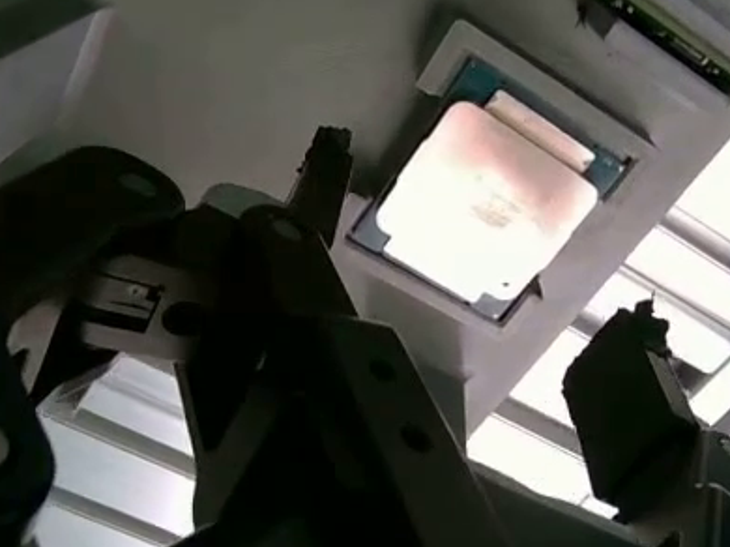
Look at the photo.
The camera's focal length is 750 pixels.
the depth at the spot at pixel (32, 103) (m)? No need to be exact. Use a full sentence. The distance between the lens and the spot at pixel (32, 103) is 0.17 meters.
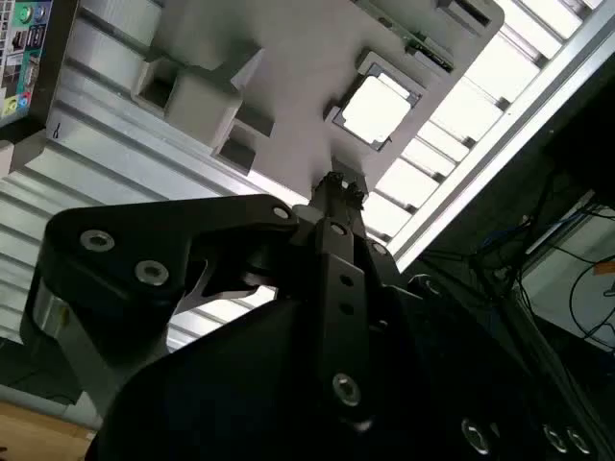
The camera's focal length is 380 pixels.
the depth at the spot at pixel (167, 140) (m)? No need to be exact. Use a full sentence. The distance between the lens and the spot at pixel (167, 140) is 0.34 meters.
